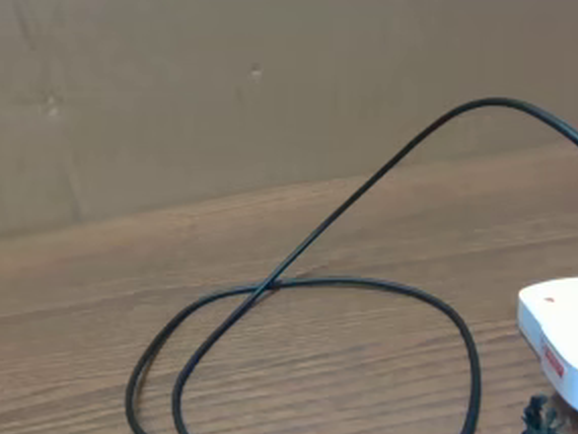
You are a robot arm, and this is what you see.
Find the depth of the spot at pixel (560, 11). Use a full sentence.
The distance between the lens and the spot at pixel (560, 11) is 59.8 cm.
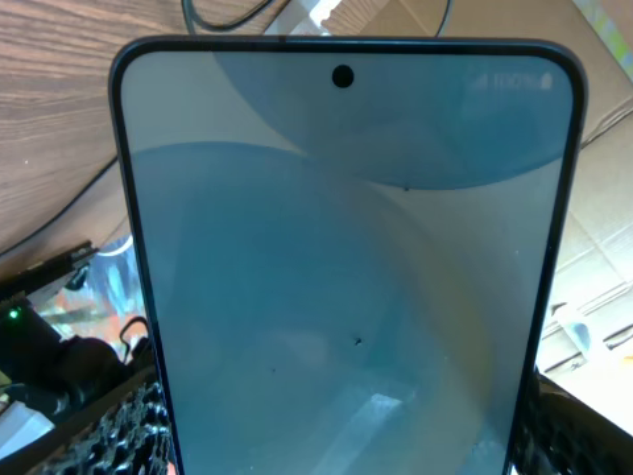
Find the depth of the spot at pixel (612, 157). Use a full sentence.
The distance between the lens and the spot at pixel (612, 157) is 76.2 cm.
